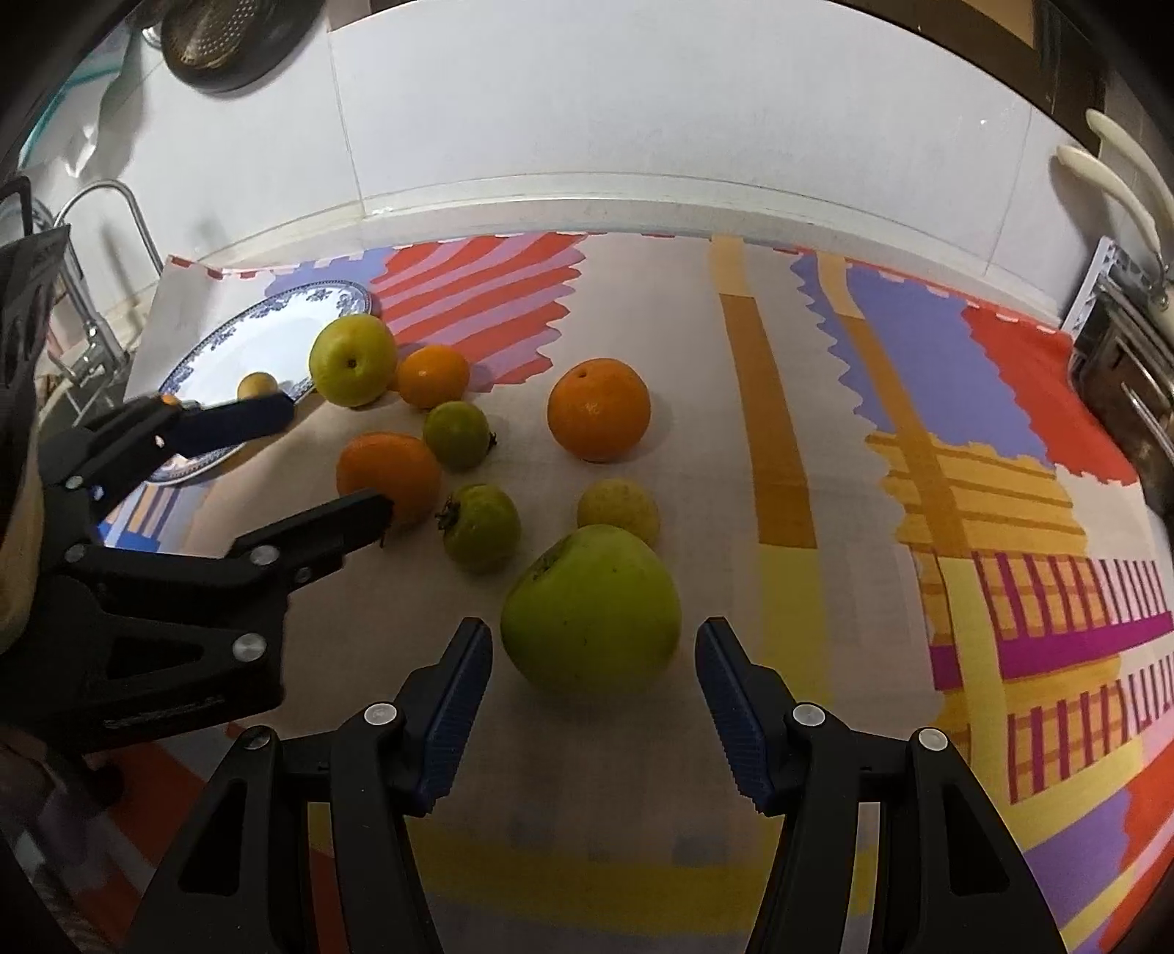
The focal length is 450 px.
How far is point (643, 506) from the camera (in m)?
0.149
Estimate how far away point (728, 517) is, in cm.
16.9
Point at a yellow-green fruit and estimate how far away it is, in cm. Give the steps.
Pixel: (617, 501)
Edges: (581, 496), (659, 518)
Size in pixels = √((659 − 581)² + (518 − 496)²) = 81 px
Physical size ≈ 2.7 cm
Distance = focal length × physical size ÷ size in pixels = 450 × 2.7 ÷ 81 = 15.0 cm
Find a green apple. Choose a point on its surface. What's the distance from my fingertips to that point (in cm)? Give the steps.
Where the fingertips would meet: pixel (597, 630), depth ≈ 12.9 cm
Green apple: pixel (593, 614), depth ≈ 10.4 cm
Ahead = object depth − fingertip depth = 10.4 − 12.9 = -2.5 cm
Right of the fingertips ≈ -0.1 cm
Down from the fingertips ≈ -1.1 cm
Straight-line distance = √(ahead² + right² + down²) = √((-2.5)² + (-0.1)² + (-1.1)²) = 2.7 cm
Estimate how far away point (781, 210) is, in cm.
27.8
